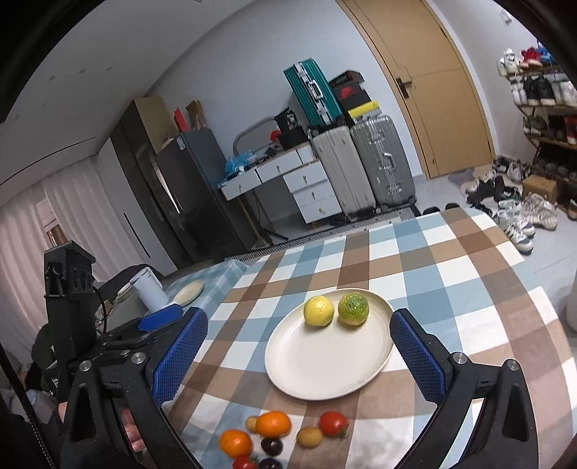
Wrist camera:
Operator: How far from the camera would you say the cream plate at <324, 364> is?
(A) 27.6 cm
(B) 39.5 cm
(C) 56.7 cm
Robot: A
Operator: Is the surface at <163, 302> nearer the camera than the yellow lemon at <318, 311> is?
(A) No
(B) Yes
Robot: A
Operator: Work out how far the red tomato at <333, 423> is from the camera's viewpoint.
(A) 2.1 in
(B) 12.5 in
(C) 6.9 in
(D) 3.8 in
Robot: C
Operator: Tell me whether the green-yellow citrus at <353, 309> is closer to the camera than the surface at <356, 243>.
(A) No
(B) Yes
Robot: B
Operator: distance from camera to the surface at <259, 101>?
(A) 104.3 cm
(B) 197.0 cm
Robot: B
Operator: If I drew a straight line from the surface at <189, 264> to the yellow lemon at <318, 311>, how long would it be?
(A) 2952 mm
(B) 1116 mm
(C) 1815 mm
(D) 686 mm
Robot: A
